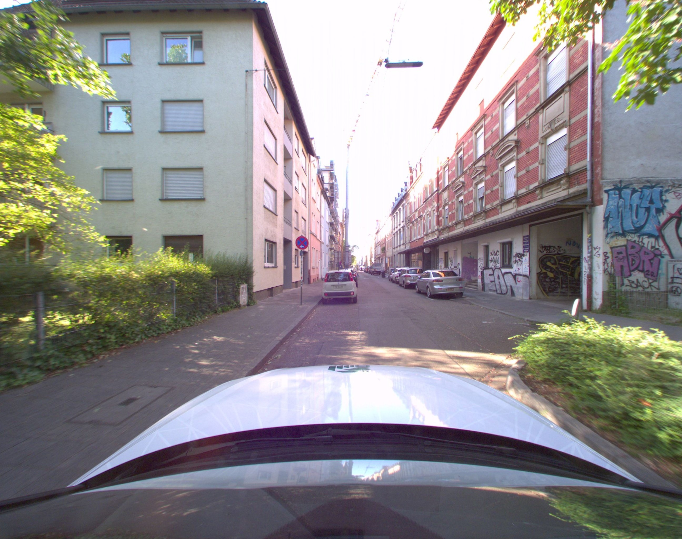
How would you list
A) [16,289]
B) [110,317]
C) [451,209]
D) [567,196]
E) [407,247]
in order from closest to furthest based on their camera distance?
[16,289] < [110,317] < [567,196] < [451,209] < [407,247]

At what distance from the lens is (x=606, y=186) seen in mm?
8057

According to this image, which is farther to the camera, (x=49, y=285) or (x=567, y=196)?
(x=567, y=196)

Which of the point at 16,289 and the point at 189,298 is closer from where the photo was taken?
the point at 16,289

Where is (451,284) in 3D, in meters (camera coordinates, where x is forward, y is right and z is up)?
(12.64, 5.26, -0.79)

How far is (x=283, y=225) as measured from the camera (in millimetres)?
15059

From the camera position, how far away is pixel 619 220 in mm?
8074

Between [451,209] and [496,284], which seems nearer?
[496,284]

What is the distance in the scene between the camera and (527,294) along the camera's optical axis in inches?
453

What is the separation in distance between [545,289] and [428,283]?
4952 mm

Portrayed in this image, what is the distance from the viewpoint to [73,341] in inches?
152

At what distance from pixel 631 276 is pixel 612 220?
180cm

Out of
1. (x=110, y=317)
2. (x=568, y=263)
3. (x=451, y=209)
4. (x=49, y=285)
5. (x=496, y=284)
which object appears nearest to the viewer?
(x=49, y=285)

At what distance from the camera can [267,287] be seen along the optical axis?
1213cm

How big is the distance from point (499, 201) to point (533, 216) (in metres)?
4.03

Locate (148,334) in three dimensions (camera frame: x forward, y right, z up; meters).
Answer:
(5.16, -3.99, -1.34)

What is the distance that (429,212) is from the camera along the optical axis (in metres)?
26.0

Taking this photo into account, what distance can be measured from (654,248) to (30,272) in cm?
1476

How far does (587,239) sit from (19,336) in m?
13.4

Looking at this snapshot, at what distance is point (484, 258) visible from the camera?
15300 mm

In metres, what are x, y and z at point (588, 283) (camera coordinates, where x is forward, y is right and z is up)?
(8.42, 8.02, -0.49)

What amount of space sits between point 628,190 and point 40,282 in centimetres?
1420

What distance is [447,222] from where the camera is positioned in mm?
22155
